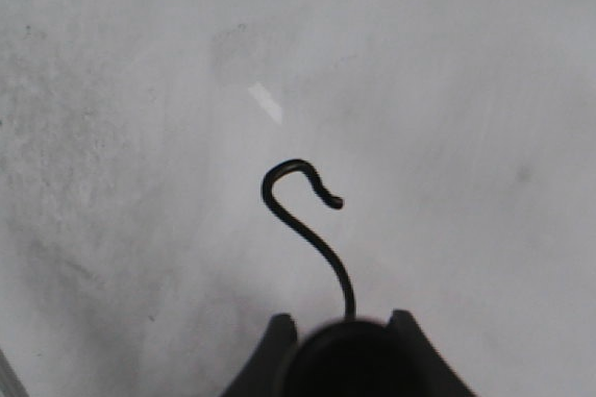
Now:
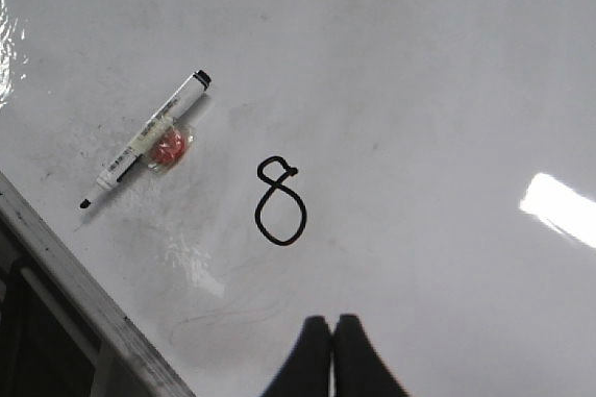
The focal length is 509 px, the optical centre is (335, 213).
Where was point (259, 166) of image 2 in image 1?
[267, 178]
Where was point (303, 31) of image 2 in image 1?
out of view
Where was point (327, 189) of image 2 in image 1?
[401, 258]
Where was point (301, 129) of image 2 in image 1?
[356, 103]
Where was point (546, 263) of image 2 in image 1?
out of view
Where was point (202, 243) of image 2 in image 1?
[160, 319]
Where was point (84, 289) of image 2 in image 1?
out of view
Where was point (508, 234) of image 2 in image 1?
out of view
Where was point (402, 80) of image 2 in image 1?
out of view
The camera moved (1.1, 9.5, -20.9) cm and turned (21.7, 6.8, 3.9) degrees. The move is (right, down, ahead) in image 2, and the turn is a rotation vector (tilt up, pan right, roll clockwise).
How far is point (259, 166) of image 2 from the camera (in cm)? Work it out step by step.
Same point in image 1: (267, 178)
Lens distortion: small
With the camera's turn undone = (267, 178) rotated by (-21.7, -6.8, -3.9) degrees = (203, 385)
Parallax in y = 385 - 166 = 219 px
Pixels from centre = 385 - 213 = 172 px
Depth = (focal length * move down - pixels from centre * move ahead) / parallax = (509 * 9.5 - 172 * (-20.9)) / 219 = (4835.5 - (-3594.8)) / 219 = 8430.3 / 219 = 38.5 cm
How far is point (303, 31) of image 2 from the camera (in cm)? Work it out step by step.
Same point in image 1: out of view, so can't triangulate
Depth: about 42.7 cm
